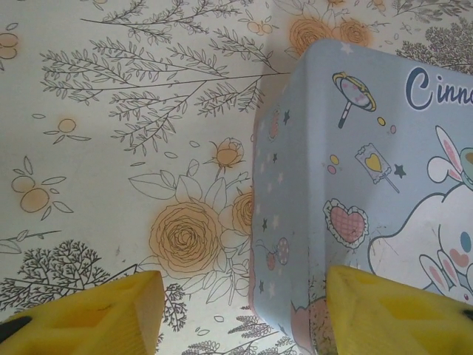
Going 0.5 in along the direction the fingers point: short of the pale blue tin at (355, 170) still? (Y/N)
Y
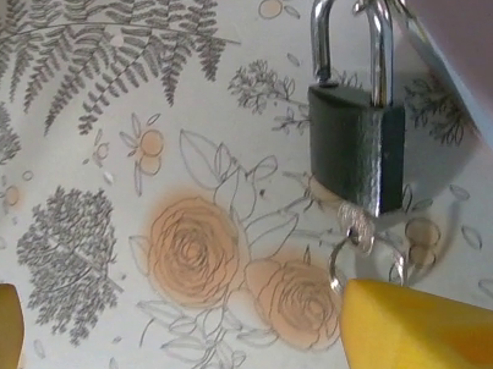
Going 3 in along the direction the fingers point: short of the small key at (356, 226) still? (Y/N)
N
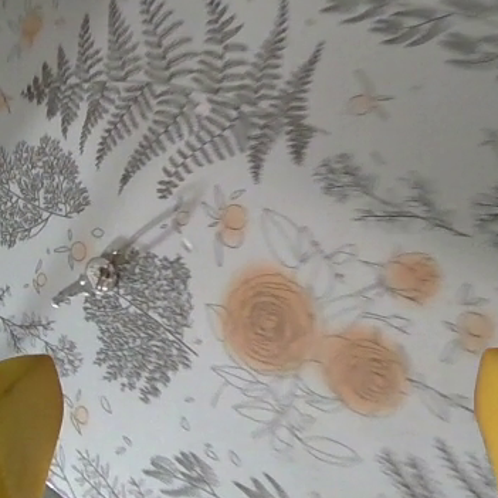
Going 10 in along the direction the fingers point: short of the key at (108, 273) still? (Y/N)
N
